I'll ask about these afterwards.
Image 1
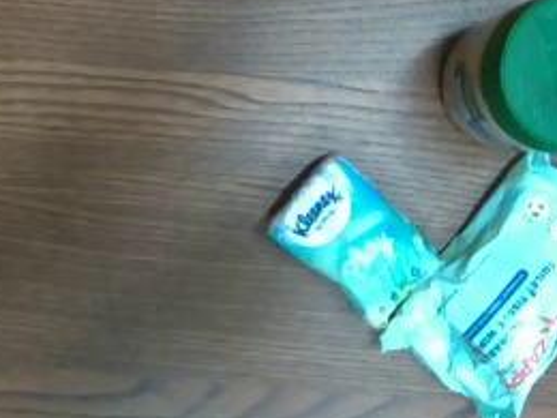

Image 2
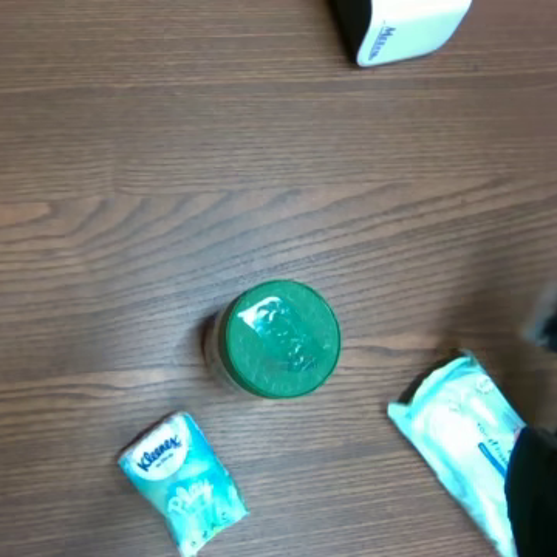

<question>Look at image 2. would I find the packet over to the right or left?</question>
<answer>right</answer>
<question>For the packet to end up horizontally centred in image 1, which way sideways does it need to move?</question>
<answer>left</answer>
